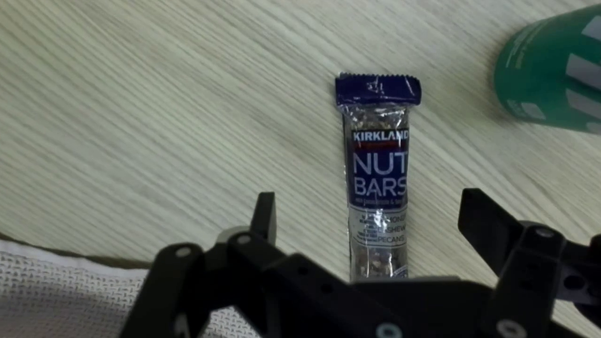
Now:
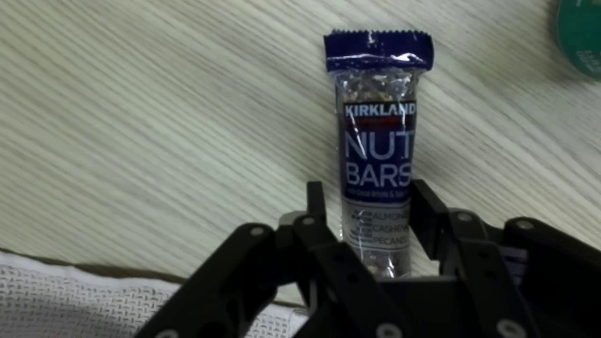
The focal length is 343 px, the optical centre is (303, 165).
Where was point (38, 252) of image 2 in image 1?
[51, 245]
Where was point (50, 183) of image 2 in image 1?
[70, 183]
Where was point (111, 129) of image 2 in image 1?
[130, 139]
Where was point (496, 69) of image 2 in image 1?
[450, 108]
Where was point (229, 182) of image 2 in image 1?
[231, 188]
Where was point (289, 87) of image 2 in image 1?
[287, 112]
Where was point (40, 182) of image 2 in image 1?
[61, 182]
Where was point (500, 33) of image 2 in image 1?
[453, 80]
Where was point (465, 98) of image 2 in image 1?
[426, 129]
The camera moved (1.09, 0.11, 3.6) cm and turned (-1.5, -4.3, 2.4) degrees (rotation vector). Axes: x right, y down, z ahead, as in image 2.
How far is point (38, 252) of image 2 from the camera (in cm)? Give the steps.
Match in image 1: (51, 245)
Lens distortion: small
With the camera's turn undone = (51, 245) rotated by (1.5, 4.3, -2.4) degrees = (93, 241)
Shift in x = 93 - 38 = 55 px
Pixels from centre = 93 - 303 = -210 px
Depth = (focal length × move right - pixels from centre × move ahead) / shift = (343 × 1.09 - (-210) × 3.6) / 55 = (373.87 - (-756)) / 55 = 1129.87 / 55 = 20.5 cm
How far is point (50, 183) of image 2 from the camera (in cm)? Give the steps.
Match in image 1: (70, 183)
Lens distortion: small
With the camera's turn undone = (70, 183) rotated by (1.5, 4.3, -2.4) degrees = (107, 182)
Shift in x = 107 - 50 = 57 px
Pixels from centre = 107 - 303 = -196 px
Depth = (focal length × move right - pixels from centre × move ahead) / shift = (343 × 1.09 - (-196) × 3.6) / 57 = (373.87 - (-705.6)) / 57 = 1079.47 / 57 = 18.9 cm
